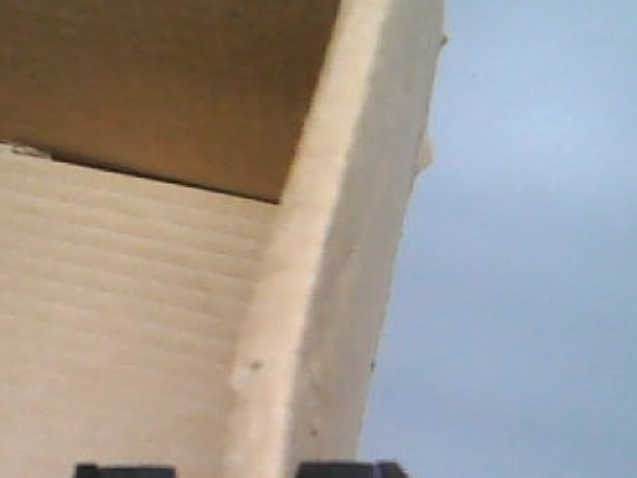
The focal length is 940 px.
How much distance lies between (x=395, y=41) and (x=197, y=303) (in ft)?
0.631

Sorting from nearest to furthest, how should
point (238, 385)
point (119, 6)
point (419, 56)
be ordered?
1. point (238, 385)
2. point (419, 56)
3. point (119, 6)

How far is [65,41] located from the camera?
0.286 metres

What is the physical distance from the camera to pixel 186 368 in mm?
302

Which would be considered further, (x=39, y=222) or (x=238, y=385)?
(x=39, y=222)

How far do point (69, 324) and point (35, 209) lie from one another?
0.049 m

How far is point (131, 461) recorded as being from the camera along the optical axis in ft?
0.922

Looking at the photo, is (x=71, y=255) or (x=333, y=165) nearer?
(x=333, y=165)

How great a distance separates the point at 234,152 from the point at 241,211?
2.5 cm

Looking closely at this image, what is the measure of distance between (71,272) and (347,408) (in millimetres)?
191

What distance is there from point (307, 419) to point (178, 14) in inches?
7.13

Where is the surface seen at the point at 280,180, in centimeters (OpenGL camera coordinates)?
(-1.3, 1.9, -31.6)

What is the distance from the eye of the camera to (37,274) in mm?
326

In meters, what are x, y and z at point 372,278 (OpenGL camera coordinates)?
(0.009, -0.007, -0.164)

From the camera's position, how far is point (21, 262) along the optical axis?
0.329m

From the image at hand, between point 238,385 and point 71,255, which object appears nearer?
point 238,385

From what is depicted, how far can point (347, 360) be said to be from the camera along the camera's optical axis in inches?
5.83

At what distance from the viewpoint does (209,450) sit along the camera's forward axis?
0.901ft

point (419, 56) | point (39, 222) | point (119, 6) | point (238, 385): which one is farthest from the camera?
point (39, 222)

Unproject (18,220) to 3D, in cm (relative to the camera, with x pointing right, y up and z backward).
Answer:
(-10.9, 0.7, -33.6)

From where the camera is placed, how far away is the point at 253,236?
319 millimetres

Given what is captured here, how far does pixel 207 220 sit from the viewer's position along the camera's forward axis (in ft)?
1.085

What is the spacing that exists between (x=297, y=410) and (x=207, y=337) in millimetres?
207
